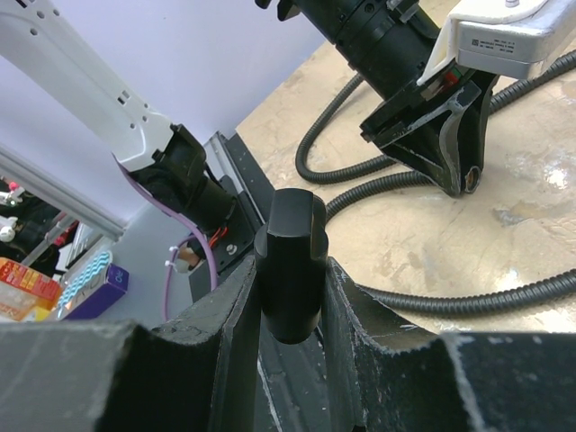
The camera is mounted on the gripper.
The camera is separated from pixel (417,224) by 31.8 cm.
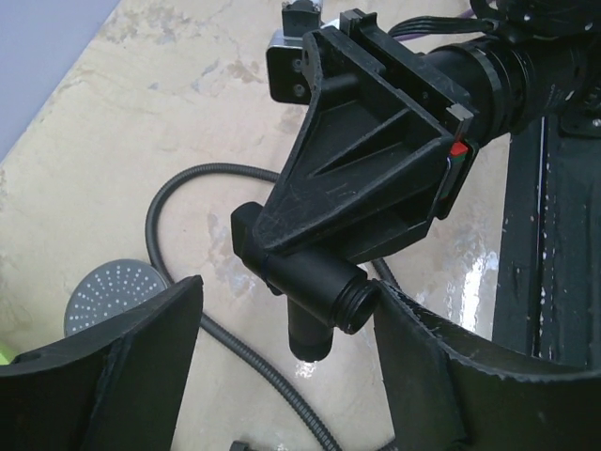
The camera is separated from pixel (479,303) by 36.9 cm.
